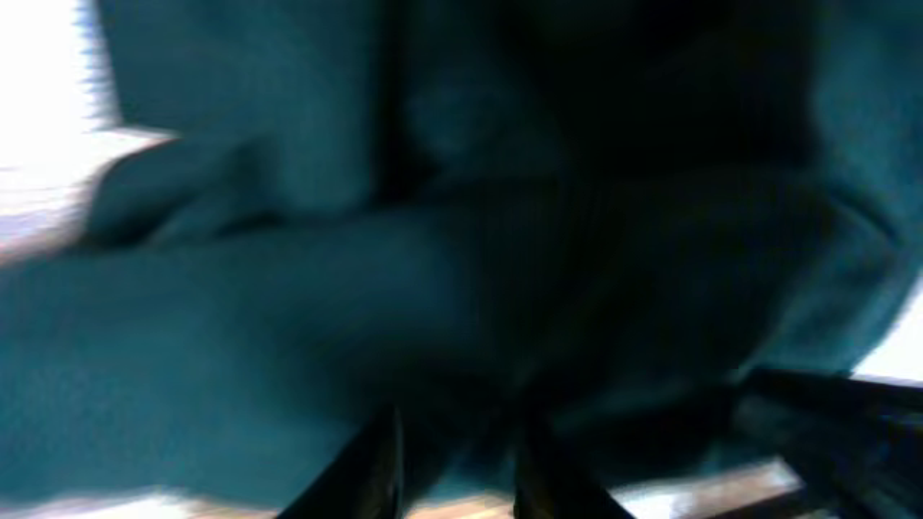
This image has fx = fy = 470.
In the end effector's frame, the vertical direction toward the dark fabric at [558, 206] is up.
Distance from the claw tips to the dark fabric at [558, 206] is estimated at 0.06 meters.
